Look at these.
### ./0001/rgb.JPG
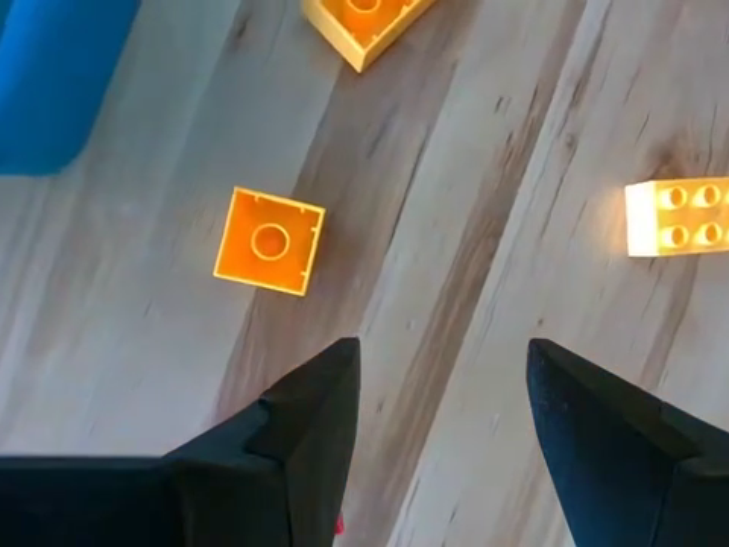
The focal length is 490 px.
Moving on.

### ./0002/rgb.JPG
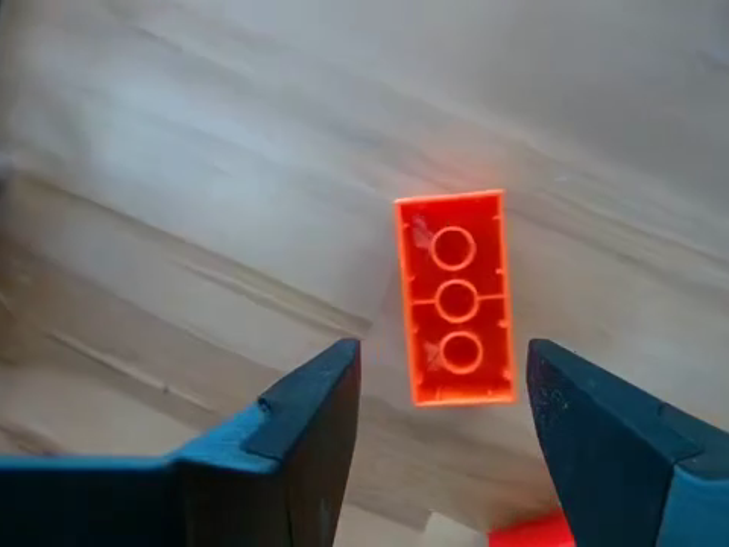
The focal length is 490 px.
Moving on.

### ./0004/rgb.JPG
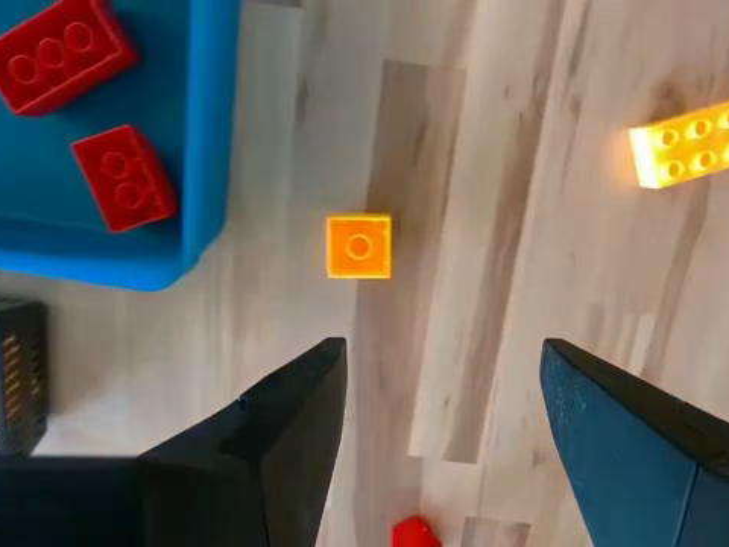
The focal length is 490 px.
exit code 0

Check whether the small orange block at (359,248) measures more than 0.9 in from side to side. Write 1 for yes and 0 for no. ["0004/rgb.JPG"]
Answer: 1
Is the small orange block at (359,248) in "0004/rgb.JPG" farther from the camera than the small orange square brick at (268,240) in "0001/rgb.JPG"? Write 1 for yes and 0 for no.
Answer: 1
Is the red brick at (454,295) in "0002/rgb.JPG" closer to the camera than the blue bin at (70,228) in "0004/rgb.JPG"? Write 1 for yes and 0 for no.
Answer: 1
